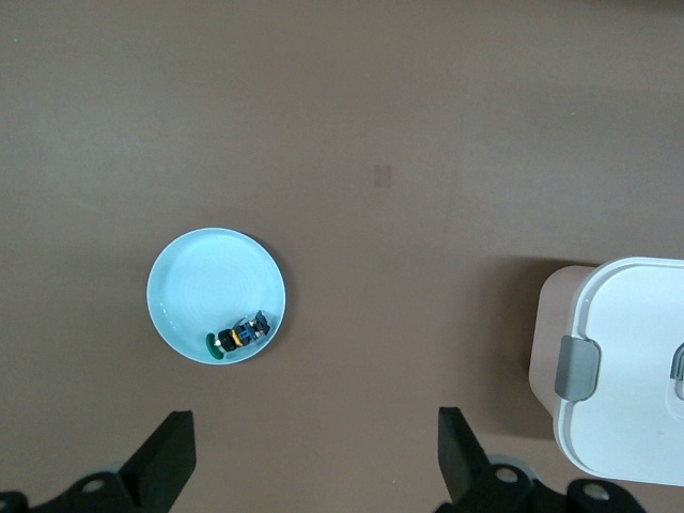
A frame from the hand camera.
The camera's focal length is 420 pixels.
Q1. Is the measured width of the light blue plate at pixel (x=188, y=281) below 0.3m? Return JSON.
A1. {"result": true}

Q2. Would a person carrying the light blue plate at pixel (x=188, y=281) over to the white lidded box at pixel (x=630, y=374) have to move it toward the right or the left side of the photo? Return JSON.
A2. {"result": "right"}

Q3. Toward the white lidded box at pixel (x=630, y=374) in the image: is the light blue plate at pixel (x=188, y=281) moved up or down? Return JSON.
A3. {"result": "down"}

